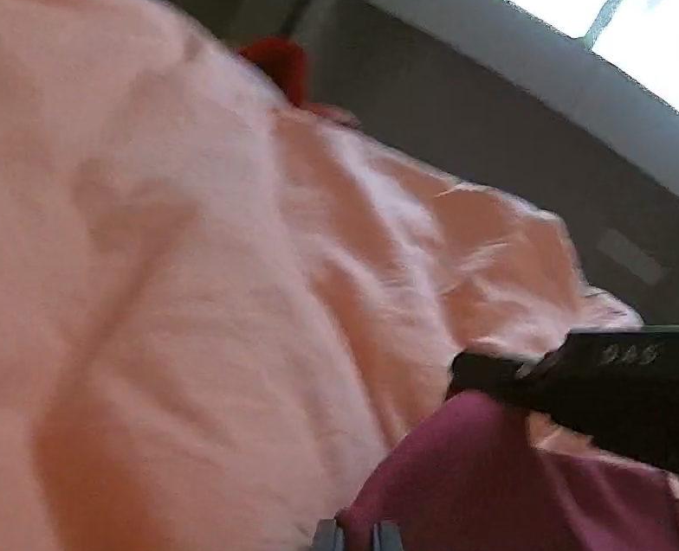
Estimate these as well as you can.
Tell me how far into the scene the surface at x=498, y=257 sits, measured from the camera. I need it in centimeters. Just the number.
53.6
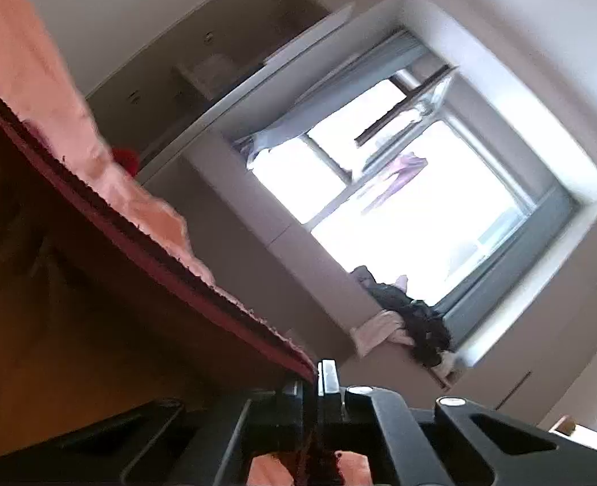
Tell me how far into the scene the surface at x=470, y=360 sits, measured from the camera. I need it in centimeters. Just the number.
202.5
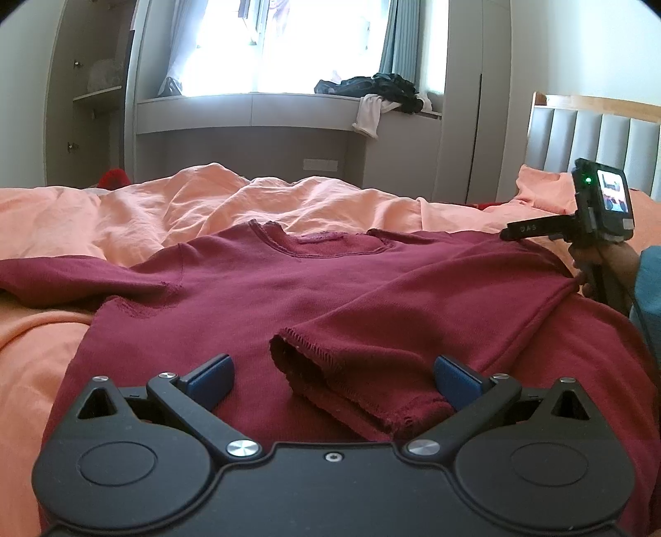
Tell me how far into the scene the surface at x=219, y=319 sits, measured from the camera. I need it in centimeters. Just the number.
21.3
